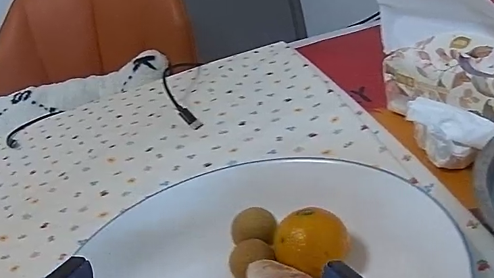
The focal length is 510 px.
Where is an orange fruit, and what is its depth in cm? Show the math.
Location: (311, 236)
Endpoints: (299, 270), (325, 210)
Span in pixels = √((325 - 299)² + (270 - 210)²) = 65 px
Actual span ≈ 3.3 cm
Depth = focal length · actual span / span in pixels = 510 · 3.3 / 65 = 25.9 cm
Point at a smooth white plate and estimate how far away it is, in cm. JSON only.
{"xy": [157, 260], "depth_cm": 28.8}
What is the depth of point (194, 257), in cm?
29.1
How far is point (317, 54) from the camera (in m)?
0.586
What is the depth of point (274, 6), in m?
1.863
